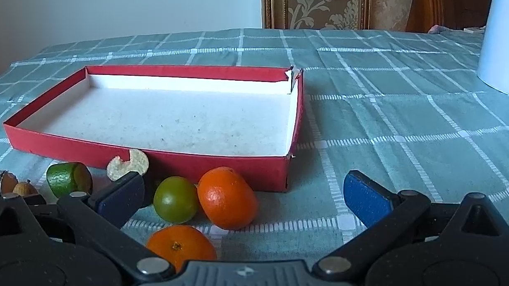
(1) Can I get the width of the tangerine located at 227,200? Roughly is fine.
Solution: I'd estimate 34 mm.
(2) Which has more distance from the camera: the red box or the tangerine located at 227,200?
Solution: It's the red box.
